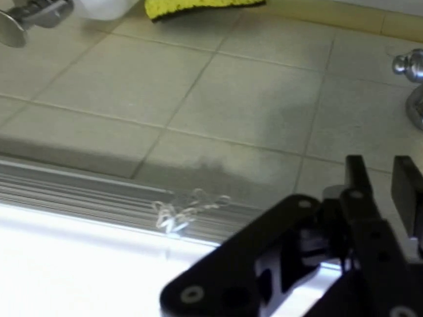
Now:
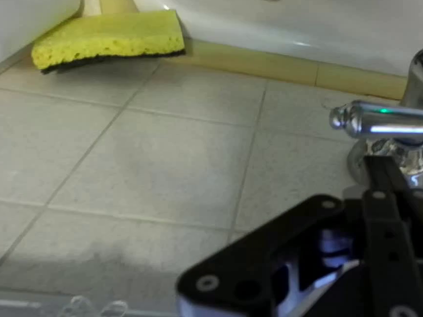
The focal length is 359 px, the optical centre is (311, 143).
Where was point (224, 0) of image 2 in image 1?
out of view
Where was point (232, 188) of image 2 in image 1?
[304, 122]
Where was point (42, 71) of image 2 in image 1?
[153, 20]
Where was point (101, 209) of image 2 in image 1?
[205, 132]
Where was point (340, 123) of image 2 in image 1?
[401, 69]
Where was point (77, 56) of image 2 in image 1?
[178, 7]
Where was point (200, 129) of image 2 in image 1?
[278, 72]
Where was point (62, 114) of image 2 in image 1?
[169, 57]
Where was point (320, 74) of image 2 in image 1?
[387, 23]
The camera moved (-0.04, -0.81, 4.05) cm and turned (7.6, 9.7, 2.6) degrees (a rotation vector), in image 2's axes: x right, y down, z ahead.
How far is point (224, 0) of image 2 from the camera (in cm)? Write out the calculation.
In image 1: out of view, so can't triangulate
Depth ≈ 38.4 cm
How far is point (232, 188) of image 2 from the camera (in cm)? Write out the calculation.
In image 1: (304, 122)
Lens distortion: small
With the camera's turn undone = (304, 122) rotated by (-7.6, -9.7, -2.6) degrees = (242, 172)
Disparity in y = 172 − 188 = -16 px
Pixels from centre = 172 − 143 = 29 px
Depth = (focal length × move down − pixels from centre × move ahead) / disparity = (359 × (-0.81) − 29 × 4.05) / (-16) = (-290.79 − 117.45) / (-16) = -408.24 / (-16) = 25.5 cm
